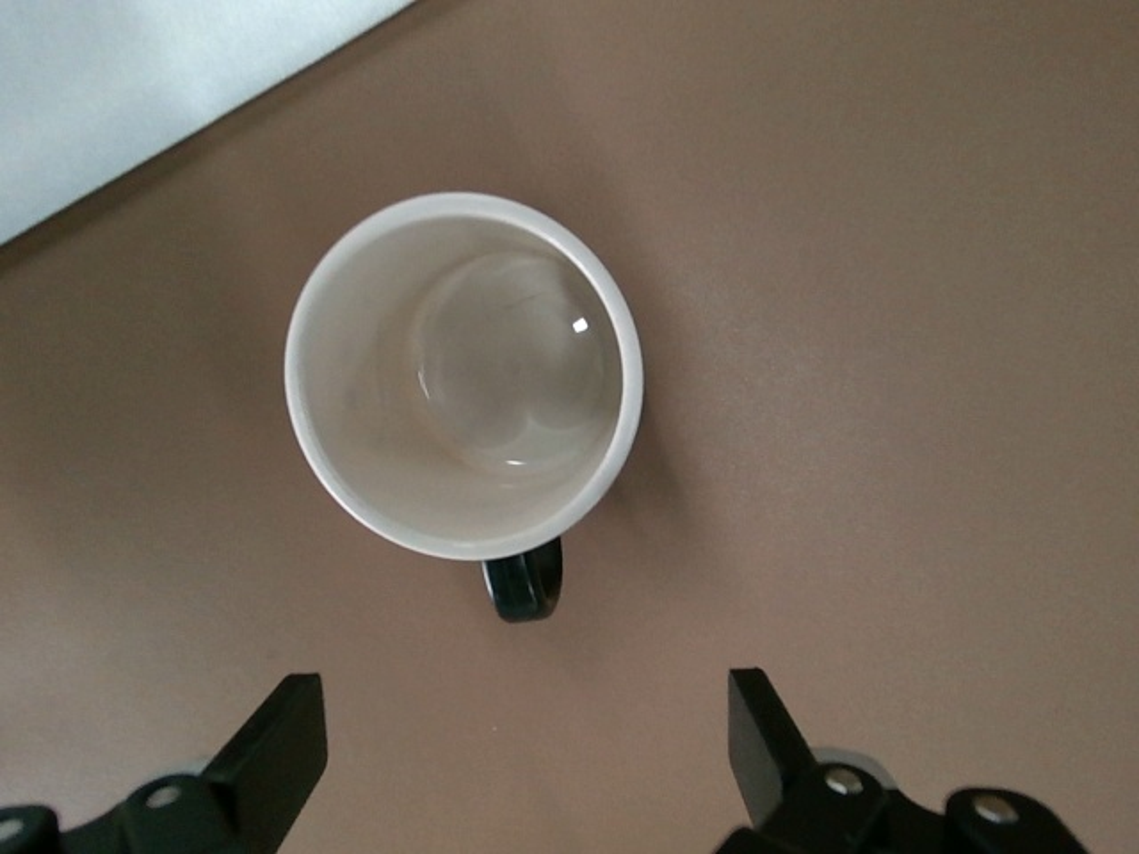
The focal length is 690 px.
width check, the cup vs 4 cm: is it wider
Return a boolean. true
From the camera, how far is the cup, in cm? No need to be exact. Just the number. 26
